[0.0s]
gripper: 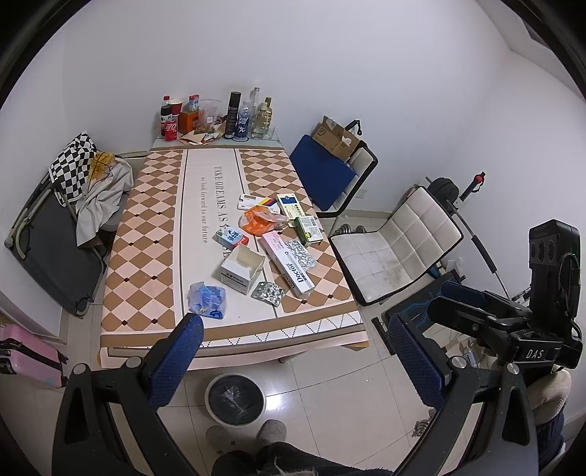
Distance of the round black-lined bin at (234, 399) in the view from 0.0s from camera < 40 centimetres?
no

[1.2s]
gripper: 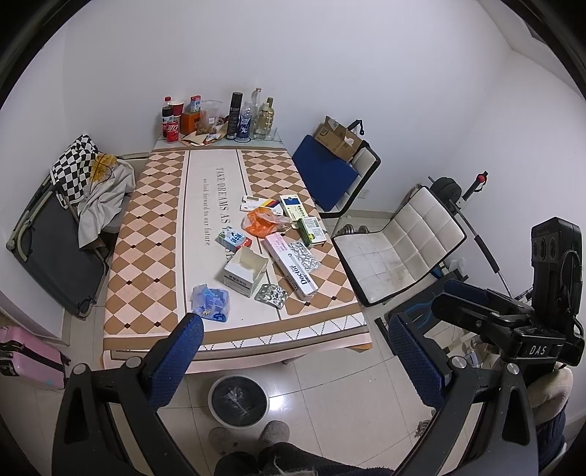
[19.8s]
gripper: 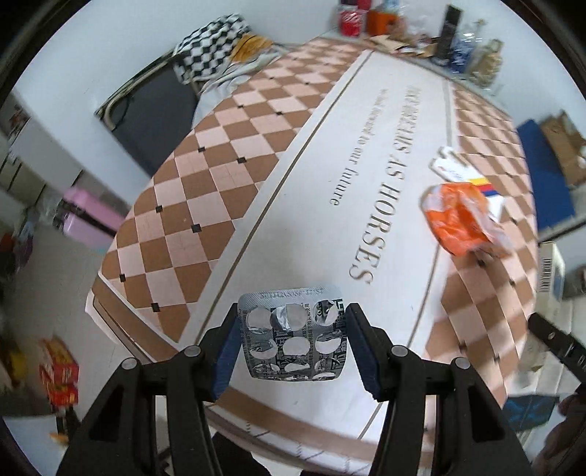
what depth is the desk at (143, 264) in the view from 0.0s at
approx. 52.3 centimetres

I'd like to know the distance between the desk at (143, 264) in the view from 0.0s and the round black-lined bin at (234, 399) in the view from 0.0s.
approx. 79.5 centimetres

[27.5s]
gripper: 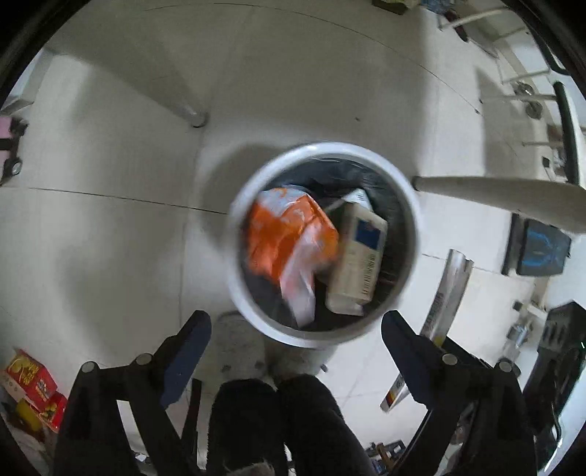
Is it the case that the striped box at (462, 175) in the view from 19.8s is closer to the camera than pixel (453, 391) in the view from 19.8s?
no

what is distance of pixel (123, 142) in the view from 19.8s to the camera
approx. 71.9 centimetres

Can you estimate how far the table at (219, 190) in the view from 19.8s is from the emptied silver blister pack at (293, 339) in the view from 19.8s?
approx. 28.0 centimetres

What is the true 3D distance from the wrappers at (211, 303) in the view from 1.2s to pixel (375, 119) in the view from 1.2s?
approx. 148.3 centimetres

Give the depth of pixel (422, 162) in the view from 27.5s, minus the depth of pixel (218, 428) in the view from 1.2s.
-33.7 centimetres

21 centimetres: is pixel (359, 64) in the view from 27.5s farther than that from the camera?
yes

